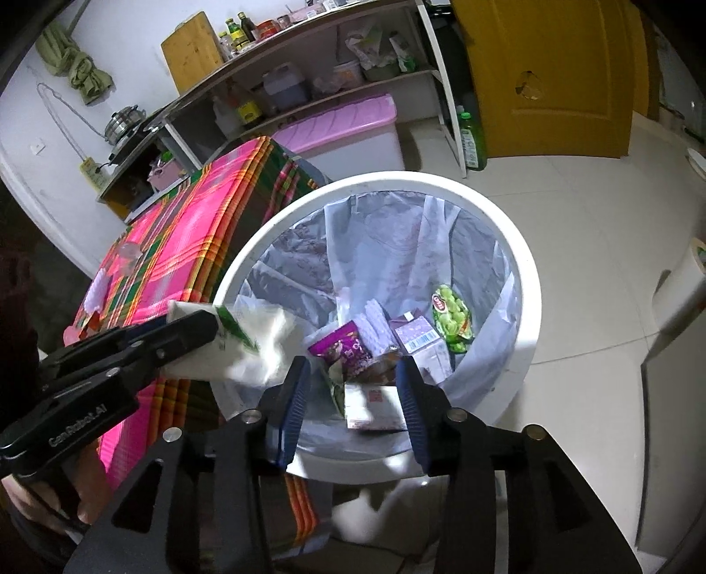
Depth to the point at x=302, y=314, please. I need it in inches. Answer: about 11.6 inches
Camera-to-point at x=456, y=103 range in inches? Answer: about 30.0 inches
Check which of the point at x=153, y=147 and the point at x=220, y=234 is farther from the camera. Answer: the point at x=153, y=147
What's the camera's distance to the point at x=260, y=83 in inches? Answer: about 34.8 inches
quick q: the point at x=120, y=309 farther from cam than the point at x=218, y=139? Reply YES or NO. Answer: NO
